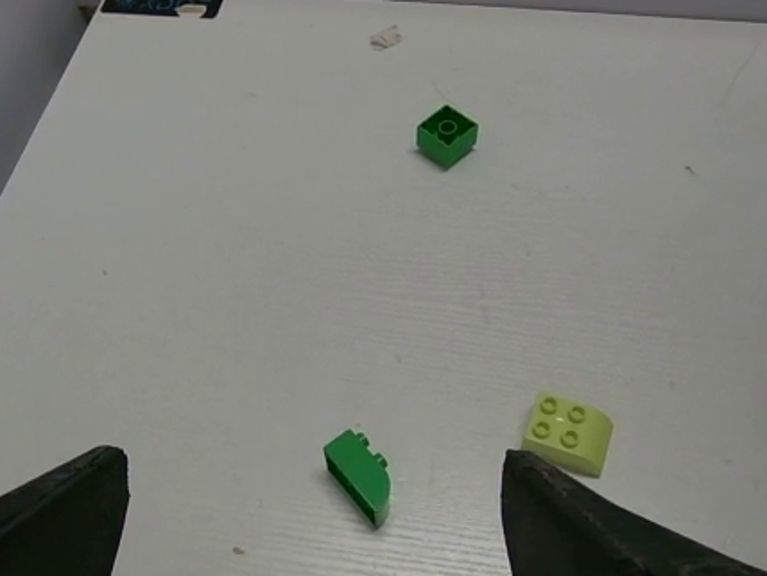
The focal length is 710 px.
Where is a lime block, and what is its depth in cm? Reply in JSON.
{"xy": [568, 433], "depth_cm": 39.3}
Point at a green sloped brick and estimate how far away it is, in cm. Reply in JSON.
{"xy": [362, 474], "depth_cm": 38.1}
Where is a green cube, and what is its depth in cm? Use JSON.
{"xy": [447, 131], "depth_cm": 50.6}
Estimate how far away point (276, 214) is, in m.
0.509
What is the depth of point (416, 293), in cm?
46.9
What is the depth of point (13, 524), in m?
0.099
